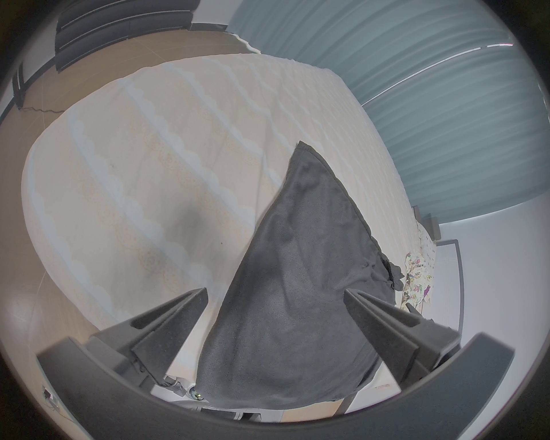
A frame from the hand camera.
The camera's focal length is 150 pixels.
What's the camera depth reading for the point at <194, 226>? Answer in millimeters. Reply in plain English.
It's roughly 130 millimeters from the lens.
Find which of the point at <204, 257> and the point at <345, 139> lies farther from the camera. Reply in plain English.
The point at <345, 139>, I'd say.
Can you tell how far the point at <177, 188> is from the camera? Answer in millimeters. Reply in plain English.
126 millimeters or so.
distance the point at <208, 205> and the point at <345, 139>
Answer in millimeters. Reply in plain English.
Estimated: 436 millimeters.
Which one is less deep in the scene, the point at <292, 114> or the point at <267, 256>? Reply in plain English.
The point at <267, 256> is the nearer one.
